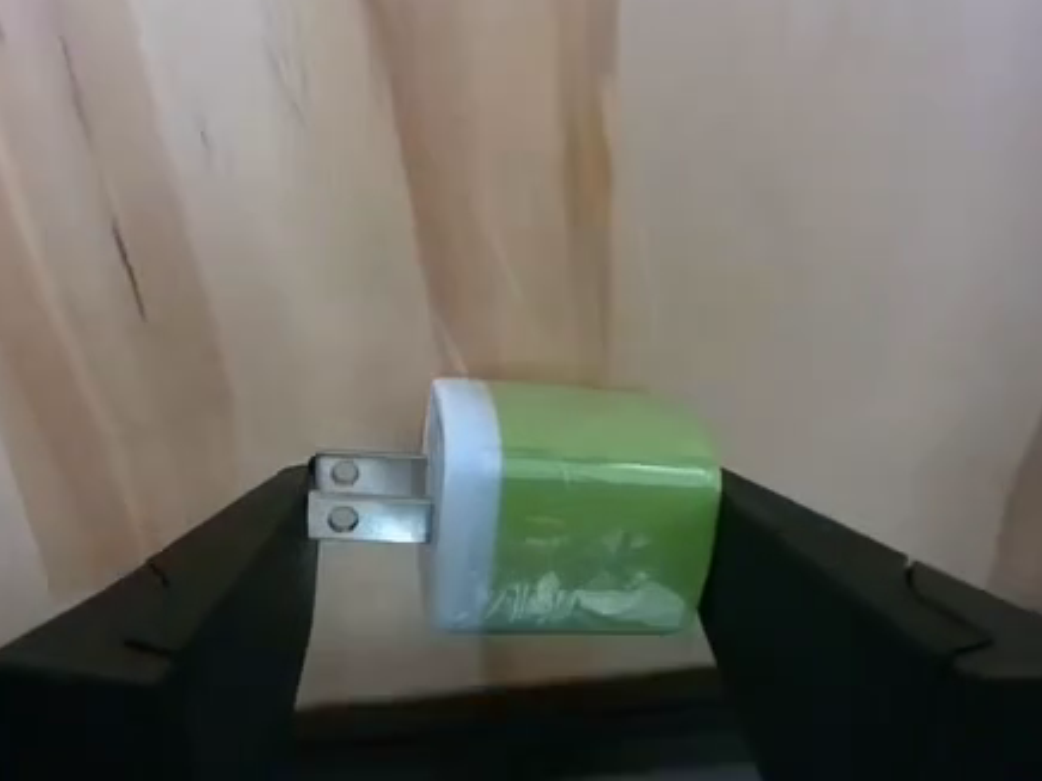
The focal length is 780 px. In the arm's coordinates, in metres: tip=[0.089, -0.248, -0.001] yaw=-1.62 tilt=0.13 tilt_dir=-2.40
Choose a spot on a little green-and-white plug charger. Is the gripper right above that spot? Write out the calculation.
Little green-and-white plug charger: at (574, 507)
Spot straight below the gripper: (508, 493)
Error right in the image ≈ 0.004 m
Error up in the image ≈ 0.011 m
Image right, in the arm's axes = (cos(yaw), sin(yaw)) = (cos(-1.62), sin(-1.62)) = (-0.049, -0.999)
Image up, in the arm's axes = (-sin(yaw), cos(yaw)) = (0.999, -0.049)
Move = error right * image right + error up * image up = 0.004 * (-0.049, -0.999) + 0.011 * (0.999, -0.049) = (0.011, -0.005) m
New position = tip + move = (0.089, -0.248) + (0.011, -0.005) = (0.100, -0.253) m
Distance to move = sqrt(0.011^2 + (-0.005)^2) = 0.012 m
Lined up (within 0.02 m)? 0.012 < 0.02, so yes
